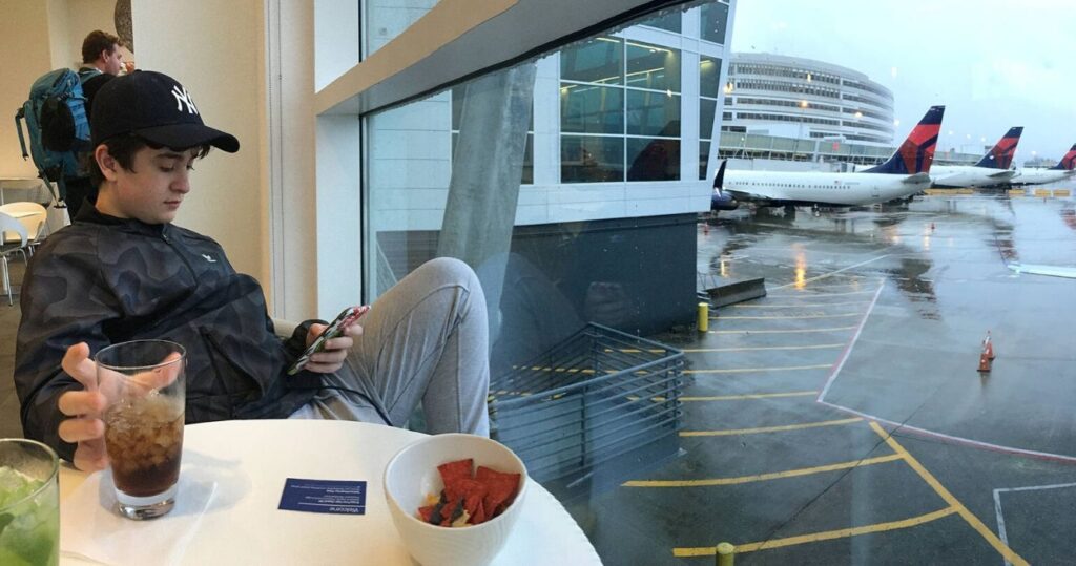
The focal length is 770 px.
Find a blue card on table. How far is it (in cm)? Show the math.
Location: (324, 496)
Edges: (281, 494), (365, 498)
Size in the image = √((365 - 281)² + (498 - 494)²) = 84 px
True size ≈ 8.8 cm
Distance = focal length · true size / size in the image = 770 · 8.8 / 84 = 80.7 cm
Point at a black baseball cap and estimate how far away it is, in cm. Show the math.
Location: (152, 113)
Edges: (94, 98), (238, 140)
Size in the image = √((238 - 94)² + (140 - 98)²) = 150 px
True size ≈ 24.1 cm
Distance = focal length · true size / size in the image = 770 · 24.1 / 150 = 123.7 cm
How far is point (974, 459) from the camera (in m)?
1.376
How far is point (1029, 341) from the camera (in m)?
1.287
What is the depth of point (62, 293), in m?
1.095
